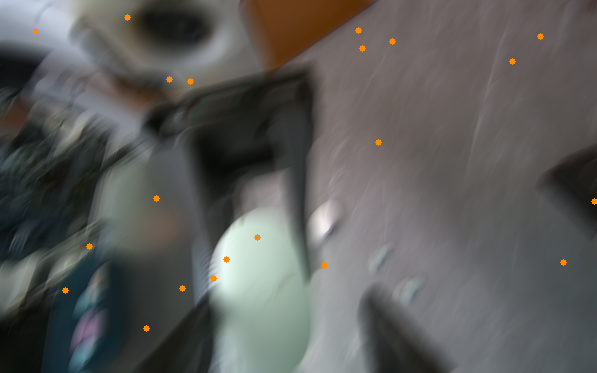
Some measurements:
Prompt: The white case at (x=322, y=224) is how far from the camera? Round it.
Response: 36 cm

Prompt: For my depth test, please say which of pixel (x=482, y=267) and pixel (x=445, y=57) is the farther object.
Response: pixel (x=445, y=57)

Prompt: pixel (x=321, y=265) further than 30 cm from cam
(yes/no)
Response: yes

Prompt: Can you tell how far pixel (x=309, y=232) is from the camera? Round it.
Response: 11 cm

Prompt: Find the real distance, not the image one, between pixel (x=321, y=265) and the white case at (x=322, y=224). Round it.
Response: 7 cm

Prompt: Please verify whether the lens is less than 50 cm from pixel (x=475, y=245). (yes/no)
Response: yes

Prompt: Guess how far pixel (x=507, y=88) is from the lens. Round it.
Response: 35 cm

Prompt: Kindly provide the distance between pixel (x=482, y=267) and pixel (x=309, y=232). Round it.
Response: 31 cm

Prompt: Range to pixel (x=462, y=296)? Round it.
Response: 27 cm

